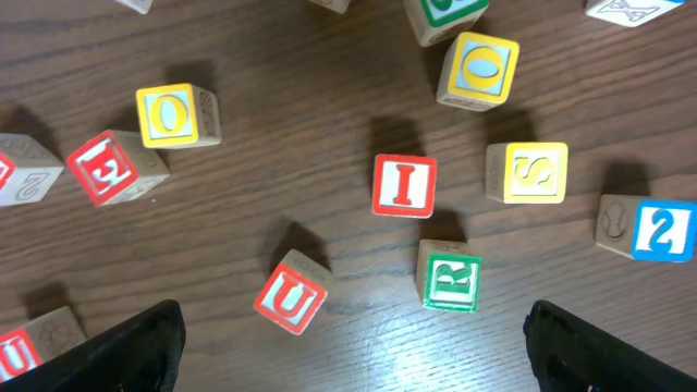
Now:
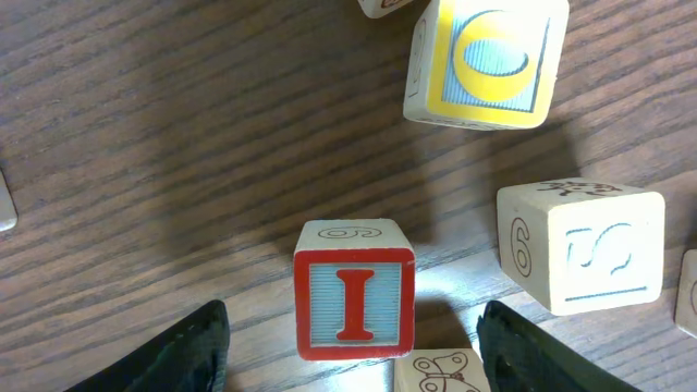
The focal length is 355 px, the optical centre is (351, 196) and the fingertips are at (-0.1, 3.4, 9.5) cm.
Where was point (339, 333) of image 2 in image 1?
[394, 199]
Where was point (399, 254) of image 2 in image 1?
[428, 160]
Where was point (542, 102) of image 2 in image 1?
[505, 91]
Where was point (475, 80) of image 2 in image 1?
[472, 78]
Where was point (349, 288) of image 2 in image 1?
[402, 176]
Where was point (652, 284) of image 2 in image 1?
[559, 193]
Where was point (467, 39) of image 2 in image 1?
[470, 59]
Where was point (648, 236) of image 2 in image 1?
[558, 166]
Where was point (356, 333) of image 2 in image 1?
[403, 200]
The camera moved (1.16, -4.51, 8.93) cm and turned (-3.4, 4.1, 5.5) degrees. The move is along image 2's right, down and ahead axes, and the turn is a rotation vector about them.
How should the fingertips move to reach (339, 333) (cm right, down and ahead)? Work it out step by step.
Match in image 1: (394, 199)
Lens distortion: small
Without the rotation = (394, 199) rotated by (3.4, -4.1, -5.5) degrees = (368, 175)
Parallax in y = 175 − 333 = -158 px
Pixels from centre = 175 − 196 = -21 px
Depth = (focal length × move down − pixels from centre × move ahead) / parallax = (355 × (-4.51) − (-21) × 8.93) / (-158) = (-1601.05 − (-187.53)) / (-158) = -1413.52 / (-158) = 8.9 cm
Right of the camera = (x − centre x) × depth / focal length = (339 − 351) × 8.9 / 355 = -0.3 cm
Down from the camera = (y − centre y) × depth / focal length = (333 − 196) × 8.9 / 355 = 3.4 cm
From the fingertips = (right, down, depth) − fingertips = (-0.3, 3.4, 8.9) − (-0.1, 3.4, 9.5) = (-0.2, 0.0, -0.6) cm
Is that point where the fingertips would close? yes
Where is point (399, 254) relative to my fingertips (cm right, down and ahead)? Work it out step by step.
Match in image 1: (428, 160)
Lens distortion: small
Without the rotation = (428, 160) rotated by (3.4, -4.1, -5.5) degrees = (398, 133)
Parallax in y = 133 − 254 = -121 px
Pixels from centre = 133 − 196 = -63 px
Depth = (focal length × move down − pixels from centre × move ahead) / parallax = (355 × (-4.51) − (-63) × 8.93) / (-121) = (-1601.05 − (-562.59)) / (-121) = -1038.46 / (-121) = 8.6 cm
Right of the camera = (x − centre x) × depth / focal length = (399 − 351) × 8.6 / 355 = 1.2 cm
Down from the camera = (y − centre y) × depth / focal length = (254 − 196) × 8.6 / 355 = 1.4 cm
From the fingertips = (right, down, depth) − fingertips = (1.2, 1.4, 8.6) − (-0.1, 3.4, 9.5) = (1.3, -2.0, -0.9) cm
Is that point where the fingertips would close? no
